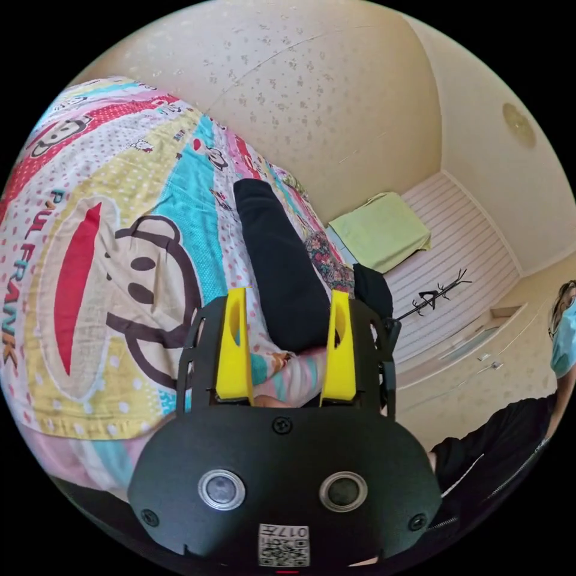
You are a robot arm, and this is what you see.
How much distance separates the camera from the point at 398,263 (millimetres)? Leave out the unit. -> 1973
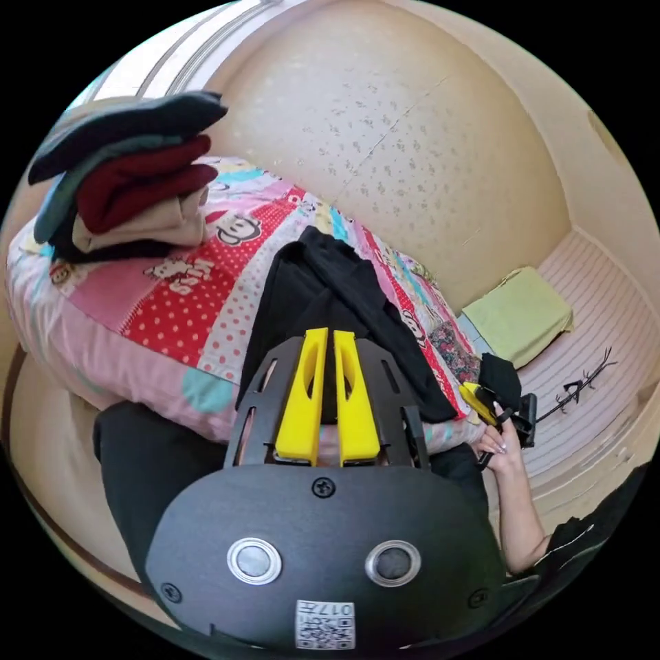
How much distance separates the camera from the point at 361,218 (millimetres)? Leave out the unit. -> 1423
